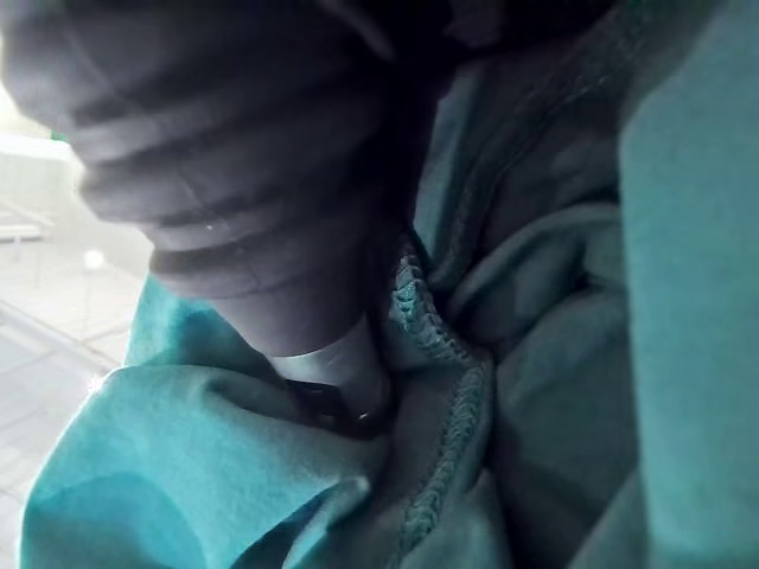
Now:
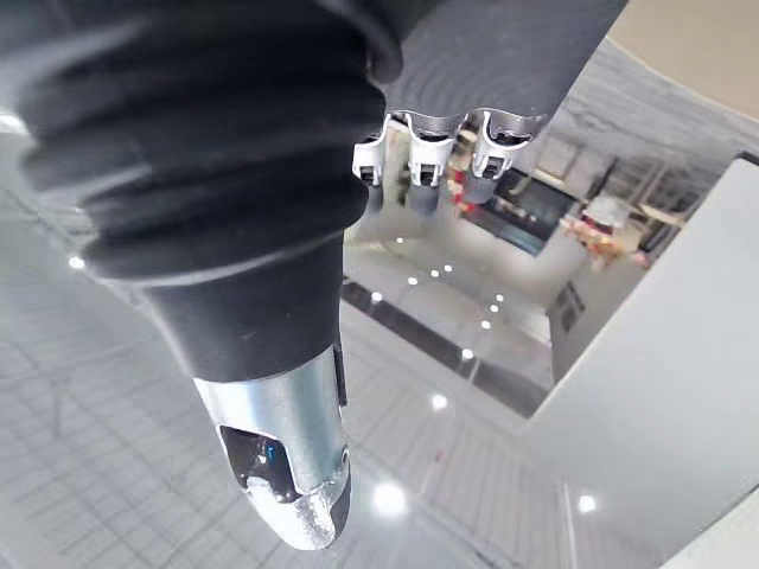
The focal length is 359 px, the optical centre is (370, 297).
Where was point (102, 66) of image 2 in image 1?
on the gripper
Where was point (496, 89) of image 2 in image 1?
moved
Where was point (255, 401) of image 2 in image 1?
moved
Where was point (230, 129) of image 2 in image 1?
on the gripper
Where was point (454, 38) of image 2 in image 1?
moved
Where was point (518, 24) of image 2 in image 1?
moved
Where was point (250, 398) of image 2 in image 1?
moved
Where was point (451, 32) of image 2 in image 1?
moved
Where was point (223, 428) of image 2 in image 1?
on the gripper
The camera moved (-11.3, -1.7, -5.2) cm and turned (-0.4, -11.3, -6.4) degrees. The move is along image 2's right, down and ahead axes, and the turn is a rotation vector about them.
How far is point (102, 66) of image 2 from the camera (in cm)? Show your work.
In image 1: it moves with the camera, so can't triangulate
Depth by eye ≈ 4.0 cm
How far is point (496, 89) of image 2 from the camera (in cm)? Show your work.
In image 1: it moved, so can't triangulate
Depth by eye ≈ 9.9 cm
